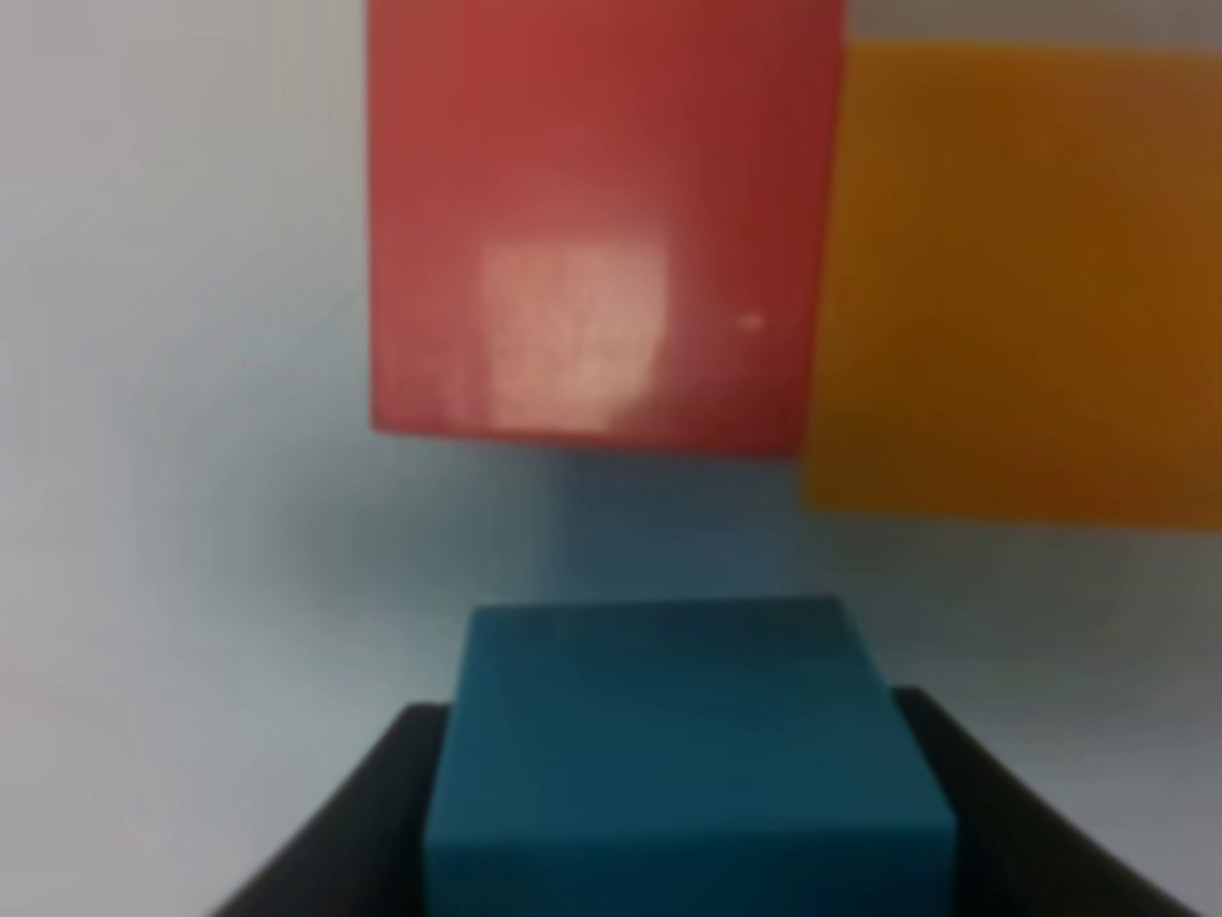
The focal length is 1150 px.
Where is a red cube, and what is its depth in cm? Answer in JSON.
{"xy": [608, 218], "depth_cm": 10.0}
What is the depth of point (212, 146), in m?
0.15
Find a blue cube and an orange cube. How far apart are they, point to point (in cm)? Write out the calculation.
Blue cube: pixel (688, 755), depth ≈ 9.8 cm
Orange cube: pixel (1022, 277), depth ≈ 9.9 cm
Offset in the image plane ≈ 5.0 cm
Depth offset = 9.9 - 9.8 = 0.1 cm
Straight-line distance = √(offset in the image plane² + depth offset²) = √(5.0² + 0.1²) = 5.0 cm
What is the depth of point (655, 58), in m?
0.10
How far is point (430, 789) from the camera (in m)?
0.10
